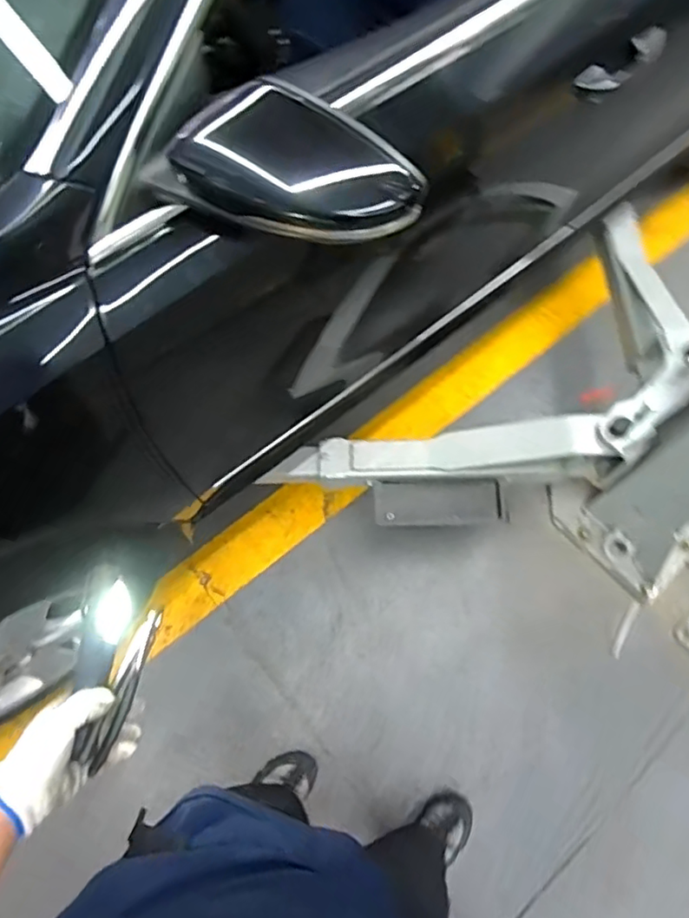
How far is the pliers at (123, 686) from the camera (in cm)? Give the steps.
Edges: (160, 611), (81, 766)
Real size parallel to the image plane ≈ 19.3 cm
Apparent size = √((160 − 81)² + (766 − 611)²) = 174 px
Focal length ≈ 590 px
Distance = focal length × real size / apparent size = 590 × 19.3 / 174 = 65.4 cm
